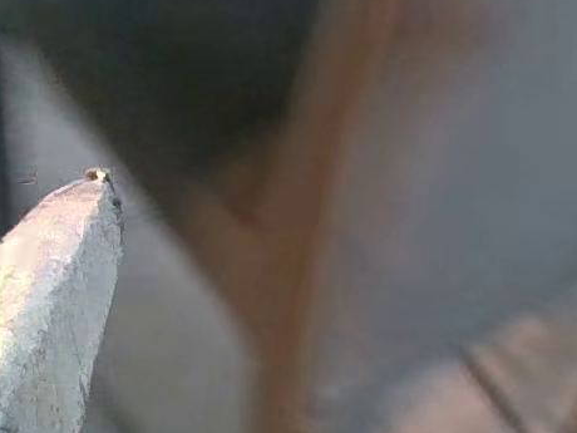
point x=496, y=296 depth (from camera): 257 millimetres
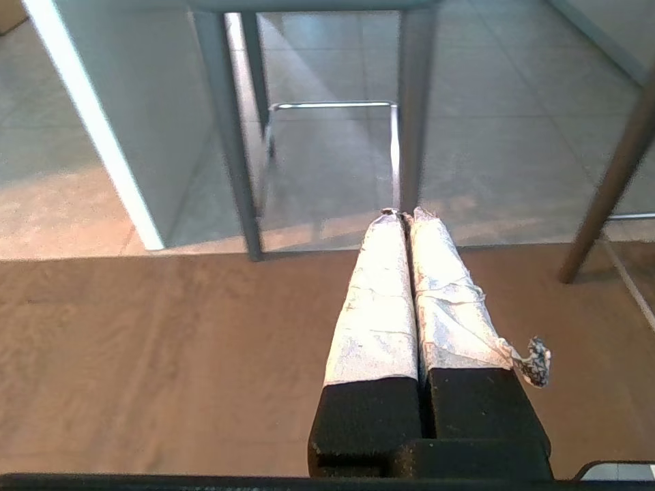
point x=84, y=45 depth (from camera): 768 millimetres
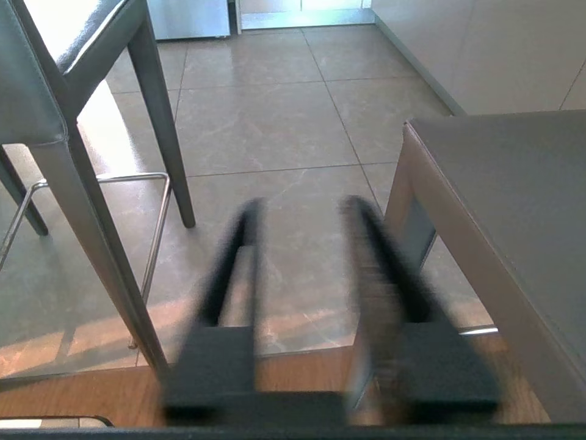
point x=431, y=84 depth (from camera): 1523 millimetres
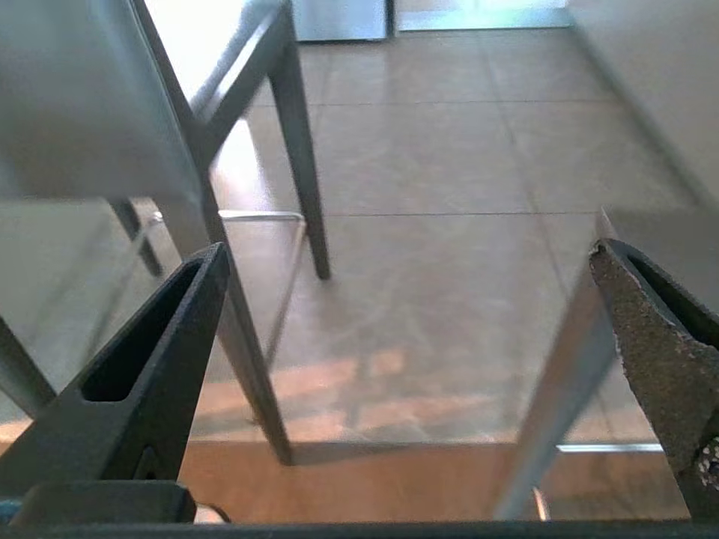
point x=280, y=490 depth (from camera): 746 millimetres
